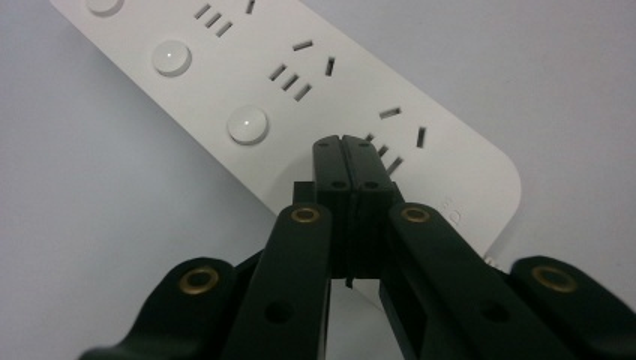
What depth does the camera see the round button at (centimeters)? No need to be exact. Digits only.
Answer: 11
